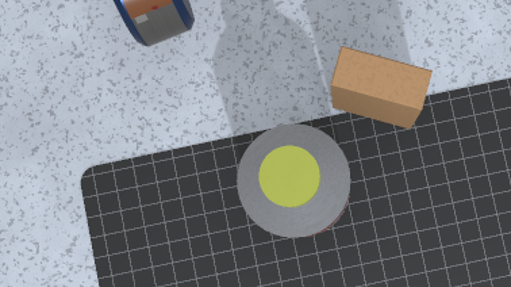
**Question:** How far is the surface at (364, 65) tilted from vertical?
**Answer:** Approximately 90°

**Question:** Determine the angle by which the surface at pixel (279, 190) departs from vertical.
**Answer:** Approximately 90°

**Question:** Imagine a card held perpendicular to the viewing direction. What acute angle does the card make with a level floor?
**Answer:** Approximately 7°

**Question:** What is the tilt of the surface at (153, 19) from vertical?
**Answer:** Approximately 32°

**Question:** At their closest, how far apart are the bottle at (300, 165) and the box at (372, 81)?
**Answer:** Approximately 1 inch

